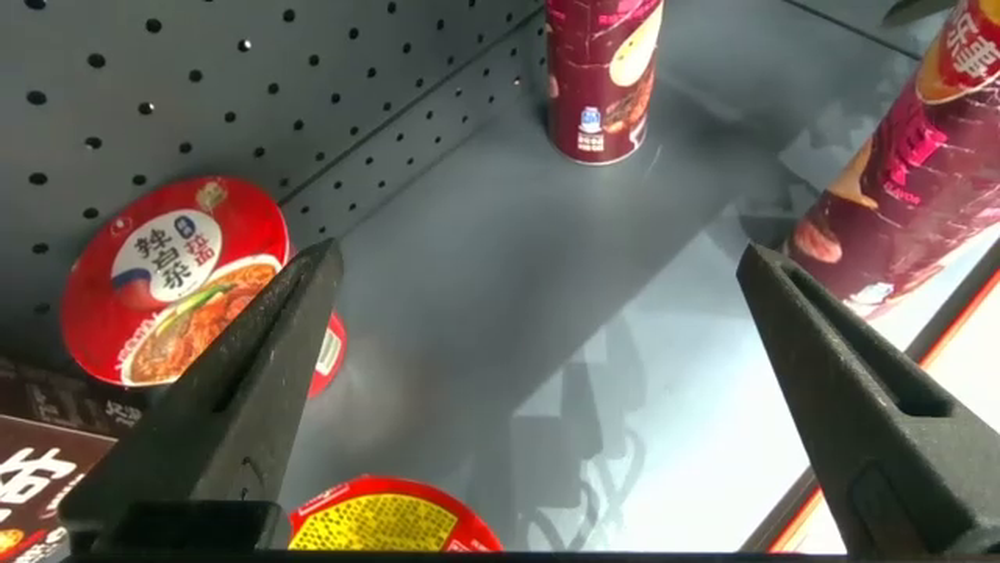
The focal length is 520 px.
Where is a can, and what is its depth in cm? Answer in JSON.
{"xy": [602, 30], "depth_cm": 25.2}
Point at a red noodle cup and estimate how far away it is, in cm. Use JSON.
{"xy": [182, 258], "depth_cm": 22.4}
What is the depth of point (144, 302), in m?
0.216
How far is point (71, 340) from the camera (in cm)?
21.1
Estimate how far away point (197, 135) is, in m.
0.240
